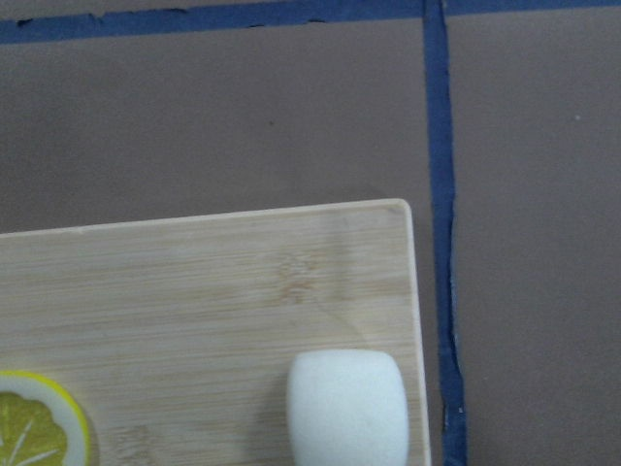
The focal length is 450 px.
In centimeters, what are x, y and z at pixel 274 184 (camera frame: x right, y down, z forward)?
(-1.4, -2.0, 17.6)

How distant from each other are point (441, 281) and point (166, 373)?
0.108m

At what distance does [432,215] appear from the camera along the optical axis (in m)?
0.176

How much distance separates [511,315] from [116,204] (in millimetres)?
159

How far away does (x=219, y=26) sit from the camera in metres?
0.178

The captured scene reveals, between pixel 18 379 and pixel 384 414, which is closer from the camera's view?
pixel 384 414

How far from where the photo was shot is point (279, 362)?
0.162 meters

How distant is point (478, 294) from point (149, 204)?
0.434 feet

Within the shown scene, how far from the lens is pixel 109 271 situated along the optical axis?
0.534 feet

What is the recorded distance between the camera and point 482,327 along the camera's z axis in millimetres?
174

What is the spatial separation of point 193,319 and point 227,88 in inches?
3.53

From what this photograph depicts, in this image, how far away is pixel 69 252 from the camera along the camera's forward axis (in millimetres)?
163

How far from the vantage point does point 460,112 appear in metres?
0.177

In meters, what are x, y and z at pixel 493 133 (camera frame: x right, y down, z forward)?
(0.071, -0.040, 0.177)

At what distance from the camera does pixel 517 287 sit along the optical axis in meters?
0.175

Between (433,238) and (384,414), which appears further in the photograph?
(433,238)

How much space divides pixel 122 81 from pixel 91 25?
0.026 metres

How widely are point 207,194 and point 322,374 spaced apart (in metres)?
0.082

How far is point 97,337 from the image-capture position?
0.162 meters

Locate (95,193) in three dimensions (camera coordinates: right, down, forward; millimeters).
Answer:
(-84, -16, 176)

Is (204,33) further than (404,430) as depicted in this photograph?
Yes
